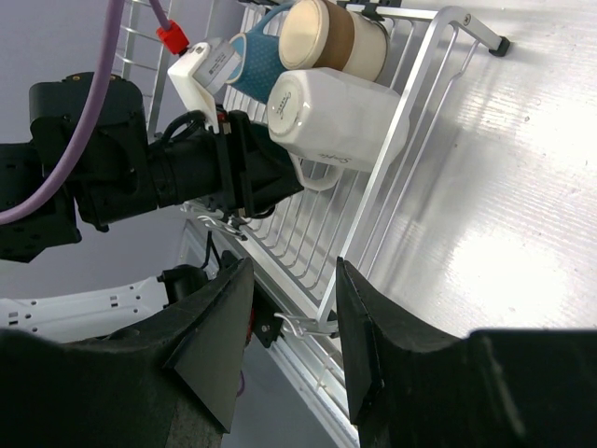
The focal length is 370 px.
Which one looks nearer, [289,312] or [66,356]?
[66,356]

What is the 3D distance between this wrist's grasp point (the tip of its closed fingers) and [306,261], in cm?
37.0

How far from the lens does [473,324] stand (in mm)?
334

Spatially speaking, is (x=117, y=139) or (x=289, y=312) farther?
(x=289, y=312)

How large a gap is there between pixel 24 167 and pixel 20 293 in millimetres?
596

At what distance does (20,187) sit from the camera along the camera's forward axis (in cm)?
25.6

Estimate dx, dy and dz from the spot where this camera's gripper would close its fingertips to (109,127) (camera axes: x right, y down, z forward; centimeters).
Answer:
(-12.7, -8.2, 9.5)

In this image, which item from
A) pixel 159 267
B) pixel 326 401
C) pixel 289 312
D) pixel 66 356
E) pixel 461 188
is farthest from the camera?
pixel 159 267

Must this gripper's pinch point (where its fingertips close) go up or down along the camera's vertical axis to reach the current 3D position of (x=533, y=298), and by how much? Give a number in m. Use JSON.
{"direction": "down", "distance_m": 0.044}

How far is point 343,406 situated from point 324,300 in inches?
7.52

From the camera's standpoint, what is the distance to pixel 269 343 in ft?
1.87

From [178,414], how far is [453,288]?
1.077 feet

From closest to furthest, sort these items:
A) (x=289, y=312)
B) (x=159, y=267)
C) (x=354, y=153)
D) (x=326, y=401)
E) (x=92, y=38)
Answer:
(x=354, y=153) → (x=326, y=401) → (x=289, y=312) → (x=92, y=38) → (x=159, y=267)

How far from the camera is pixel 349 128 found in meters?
0.29

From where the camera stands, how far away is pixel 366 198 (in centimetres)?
31.4

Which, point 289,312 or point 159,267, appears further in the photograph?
point 159,267

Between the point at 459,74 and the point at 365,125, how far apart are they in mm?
129

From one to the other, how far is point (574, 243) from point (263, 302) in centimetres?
42.7

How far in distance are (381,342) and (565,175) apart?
11.40 inches

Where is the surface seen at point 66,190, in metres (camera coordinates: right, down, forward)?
(-0.176, -0.023, 0.267)

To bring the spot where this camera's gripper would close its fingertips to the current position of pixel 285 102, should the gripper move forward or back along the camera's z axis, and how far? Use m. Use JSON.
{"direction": "forward", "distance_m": 0.146}

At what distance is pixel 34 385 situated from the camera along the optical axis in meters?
0.04

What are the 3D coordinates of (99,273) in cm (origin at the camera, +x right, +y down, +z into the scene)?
(-44.2, 11.1, 77.7)

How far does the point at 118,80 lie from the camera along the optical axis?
9.88 inches

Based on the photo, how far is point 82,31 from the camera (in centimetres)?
57.6

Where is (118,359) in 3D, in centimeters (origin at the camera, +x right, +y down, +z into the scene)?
(-2.4, 1.8, 4.6)

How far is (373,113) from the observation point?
0.29 meters
